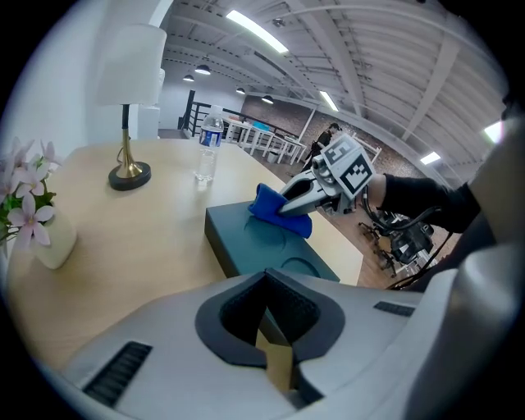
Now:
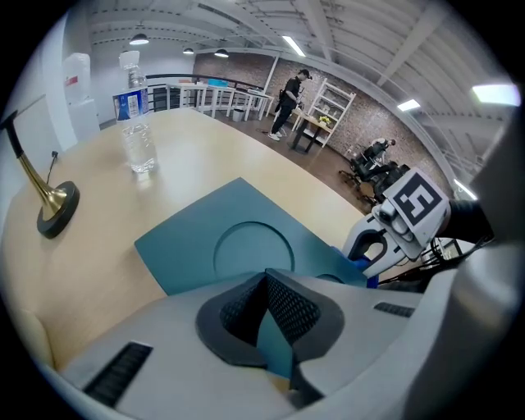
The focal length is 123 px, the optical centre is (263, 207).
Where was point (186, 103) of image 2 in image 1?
[231, 137]
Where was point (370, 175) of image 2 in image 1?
[389, 230]
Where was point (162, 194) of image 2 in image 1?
[212, 197]
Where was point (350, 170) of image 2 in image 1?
[371, 223]
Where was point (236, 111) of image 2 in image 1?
[271, 154]
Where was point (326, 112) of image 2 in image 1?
hidden
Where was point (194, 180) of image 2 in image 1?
[234, 196]
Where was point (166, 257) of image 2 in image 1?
[219, 218]
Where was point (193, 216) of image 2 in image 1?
[236, 208]
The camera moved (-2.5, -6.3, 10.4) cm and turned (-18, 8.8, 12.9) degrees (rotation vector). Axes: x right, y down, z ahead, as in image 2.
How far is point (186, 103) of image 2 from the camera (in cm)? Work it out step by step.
Match in image 1: (231, 137)
Lens distortion: too large to triangulate
Depth by eye: about 213.6 cm
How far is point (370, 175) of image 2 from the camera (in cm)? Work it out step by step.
Match in image 1: (389, 230)
Lens distortion: too large to triangulate
Depth by eye: about 211.1 cm
